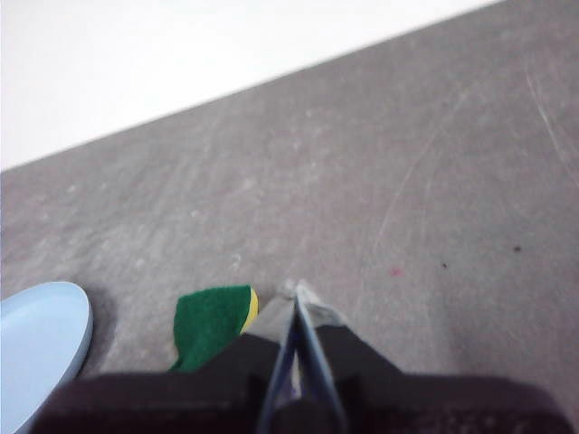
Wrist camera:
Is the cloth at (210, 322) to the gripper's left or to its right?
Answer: Confirmed: left.
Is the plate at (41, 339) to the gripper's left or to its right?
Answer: Confirmed: left.
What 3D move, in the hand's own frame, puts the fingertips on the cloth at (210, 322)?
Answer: It's 2.6 in to the left, 4.6 in down and 5.8 in forward in the gripper's frame.
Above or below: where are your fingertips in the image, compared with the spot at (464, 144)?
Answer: In the image, the fingertips are below the spot at (464, 144).
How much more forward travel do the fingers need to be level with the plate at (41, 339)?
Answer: Still 8.8 in.
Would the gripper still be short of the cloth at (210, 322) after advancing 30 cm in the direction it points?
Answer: No
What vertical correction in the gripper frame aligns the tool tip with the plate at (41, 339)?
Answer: For the arm to point straight at the plate at (41, 339), its up/down shift in the tool frame is 7.6 in down.
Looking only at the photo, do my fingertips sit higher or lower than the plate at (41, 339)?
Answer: In the photo, the fingertips appear higher than the plate at (41, 339).
